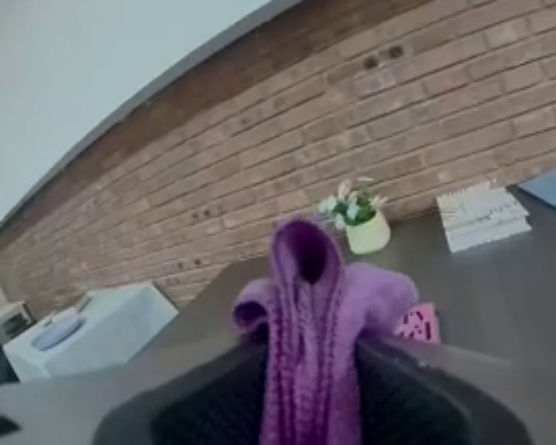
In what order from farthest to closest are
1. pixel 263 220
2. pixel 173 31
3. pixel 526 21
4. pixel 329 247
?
pixel 263 220, pixel 173 31, pixel 526 21, pixel 329 247

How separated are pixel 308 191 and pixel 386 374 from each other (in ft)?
2.838

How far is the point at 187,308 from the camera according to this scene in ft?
3.052

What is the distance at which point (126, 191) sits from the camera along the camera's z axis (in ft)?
4.289

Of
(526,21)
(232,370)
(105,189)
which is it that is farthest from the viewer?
(105,189)

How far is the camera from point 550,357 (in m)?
0.270

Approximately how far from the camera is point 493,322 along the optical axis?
1.209ft

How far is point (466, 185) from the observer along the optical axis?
73.0 cm

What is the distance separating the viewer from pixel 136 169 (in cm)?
122.6

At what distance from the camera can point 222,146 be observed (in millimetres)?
1007

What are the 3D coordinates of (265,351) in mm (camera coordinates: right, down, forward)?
(-5, 43, 102)

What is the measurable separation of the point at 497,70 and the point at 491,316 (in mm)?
598

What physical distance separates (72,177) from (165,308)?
0.820m

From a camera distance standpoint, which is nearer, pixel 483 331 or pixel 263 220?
pixel 483 331

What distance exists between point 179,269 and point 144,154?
0.506 meters

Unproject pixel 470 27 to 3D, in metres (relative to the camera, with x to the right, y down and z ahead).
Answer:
(0.467, -0.470, 0.574)

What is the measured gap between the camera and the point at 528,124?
602 mm

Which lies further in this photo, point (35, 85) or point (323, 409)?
point (35, 85)

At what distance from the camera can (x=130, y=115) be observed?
1132mm

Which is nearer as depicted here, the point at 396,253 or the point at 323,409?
the point at 323,409

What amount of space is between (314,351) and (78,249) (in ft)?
6.542

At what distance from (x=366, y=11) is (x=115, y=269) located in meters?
1.631

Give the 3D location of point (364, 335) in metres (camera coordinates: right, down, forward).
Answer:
(0.029, 0.040, 0.104)
